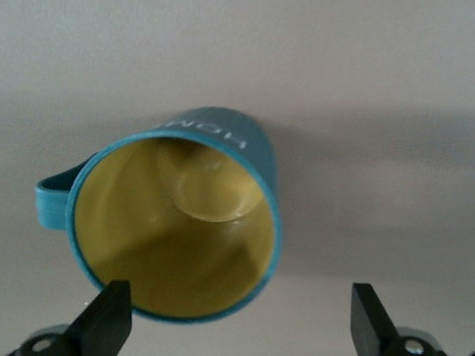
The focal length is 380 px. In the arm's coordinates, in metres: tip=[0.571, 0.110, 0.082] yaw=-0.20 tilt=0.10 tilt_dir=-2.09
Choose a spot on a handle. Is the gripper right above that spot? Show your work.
Handle: pixel (53, 190)
Spot straight below the gripper: (246, 280)
Offset right in the image ~ -0.084 m
Offset up in the image ~ 0.043 m
Image right, in the arm's axes = (cos(yaw), sin(yaw)) = (cos(-0.20), sin(-0.20)) = (0.980, -0.199)
Image up, in the arm's axes = (-sin(yaw), cos(yaw)) = (0.199, 0.980)
Move = offset right * image right + offset up * image up = -0.084 * (0.980, -0.199) + 0.043 * (0.199, 0.980) = (-0.074, 0.059) m
Target = tip + move = (0.571, 0.110) + (-0.074, 0.059) = (0.497, 0.169) m
Length of the move = sqrt((-0.074)**2 + 0.059**2) = 0.095 m
Lined up (within 0.02 m)? 0.095 >= 0.02, so no
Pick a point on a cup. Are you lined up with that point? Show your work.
Cup: pixel (170, 211)
Spot straight below the gripper: (246, 280)
Offset right in the image ~ -0.054 m
Offset up in the image ~ 0.008 m
Image right, in the arm's axes = (cos(yaw), sin(yaw)) = (cos(-0.20), sin(-0.20)) = (0.980, -0.199)
Image up, in the arm's axes = (-sin(yaw), cos(yaw)) = (0.199, 0.980)
Move = offset right * image right + offset up * image up = -0.054 * (0.980, -0.199) + 0.008 * (0.199, 0.980) = (-0.051, 0.019) m
Target = tip + move = (0.571, 0.110) + (-0.051, 0.019) = (0.520, 0.129) m
Length of the move = sqrt((-0.051)**2 + 0.019**2) = 0.054 m
Lined up (within 0.02 m)? 0.054 >= 0.02, so no
